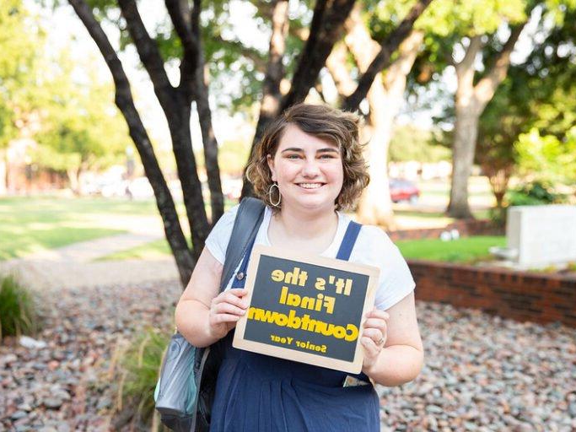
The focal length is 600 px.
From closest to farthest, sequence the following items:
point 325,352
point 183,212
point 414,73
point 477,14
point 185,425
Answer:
point 325,352, point 185,425, point 477,14, point 414,73, point 183,212

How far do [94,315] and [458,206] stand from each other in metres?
14.6

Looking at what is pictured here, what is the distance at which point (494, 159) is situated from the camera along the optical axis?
24401 millimetres

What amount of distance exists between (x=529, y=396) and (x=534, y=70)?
758 inches

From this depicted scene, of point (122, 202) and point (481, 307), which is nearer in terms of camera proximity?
point (481, 307)

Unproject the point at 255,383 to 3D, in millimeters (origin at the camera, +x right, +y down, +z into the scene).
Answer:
(-91, 462, 1664)

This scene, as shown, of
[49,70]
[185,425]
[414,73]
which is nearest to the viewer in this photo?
[185,425]

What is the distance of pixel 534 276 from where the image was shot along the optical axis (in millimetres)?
6492

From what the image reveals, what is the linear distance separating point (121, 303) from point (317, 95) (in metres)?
13.5

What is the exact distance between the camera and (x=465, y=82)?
18919 mm

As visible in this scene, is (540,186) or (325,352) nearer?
(325,352)

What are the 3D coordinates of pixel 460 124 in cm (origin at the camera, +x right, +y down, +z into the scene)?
(545, -288, 1892)

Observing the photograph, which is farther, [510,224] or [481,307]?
[510,224]

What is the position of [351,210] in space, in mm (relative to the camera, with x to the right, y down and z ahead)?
(202, -17, 1918)

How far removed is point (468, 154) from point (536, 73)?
4807mm

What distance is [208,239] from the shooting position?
1.77 metres

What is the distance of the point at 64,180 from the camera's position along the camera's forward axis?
6046cm

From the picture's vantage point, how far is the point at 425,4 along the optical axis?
4.28 meters

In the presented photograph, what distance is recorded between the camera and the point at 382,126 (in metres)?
15.3

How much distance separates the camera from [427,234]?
13362 mm

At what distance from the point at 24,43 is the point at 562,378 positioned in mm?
34949

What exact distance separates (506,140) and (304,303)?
25.0m

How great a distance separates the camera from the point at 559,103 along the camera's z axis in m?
23.7
